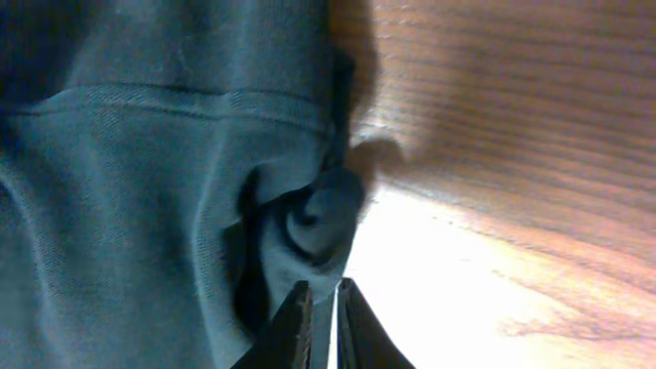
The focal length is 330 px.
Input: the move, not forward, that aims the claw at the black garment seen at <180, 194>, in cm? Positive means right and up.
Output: [-5.6, +1.3]
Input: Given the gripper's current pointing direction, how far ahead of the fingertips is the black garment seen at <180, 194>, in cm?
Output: 4.4
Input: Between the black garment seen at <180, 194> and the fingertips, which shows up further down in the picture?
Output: the fingertips
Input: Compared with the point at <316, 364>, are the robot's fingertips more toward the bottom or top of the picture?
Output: top
